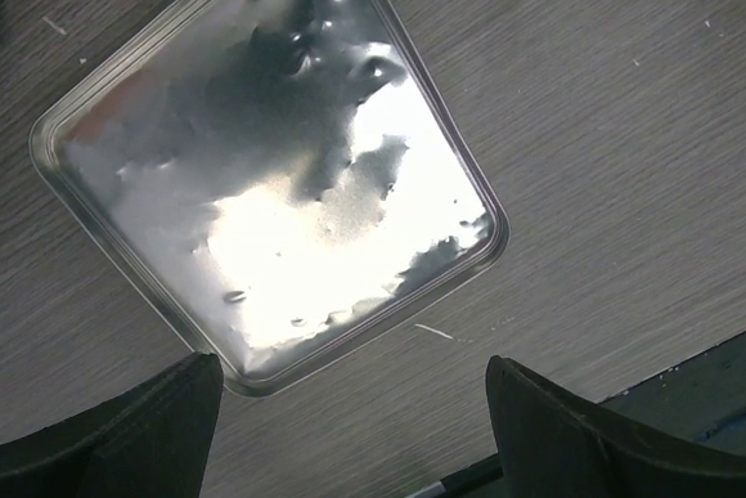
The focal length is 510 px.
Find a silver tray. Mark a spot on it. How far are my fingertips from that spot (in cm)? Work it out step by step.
Where the fingertips would meet: pixel (352, 363), depth ≈ 14.9 cm
Silver tray: pixel (272, 183), depth ≈ 26.0 cm
Forward = object depth - fingertip depth = 26.0 - 14.9 = 11.1 cm
Right of the fingertips ≈ -4.4 cm
Down from the fingertips ≈ -7.9 cm
Straight-line distance = sqrt(forward^2 + right^2 + down^2) = sqrt(11.1^2 + (-4.4)^2 + (-7.9)^2) = 14.3 cm
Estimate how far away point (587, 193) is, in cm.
26.5
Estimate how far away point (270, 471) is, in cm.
33.3
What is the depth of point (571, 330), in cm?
29.7
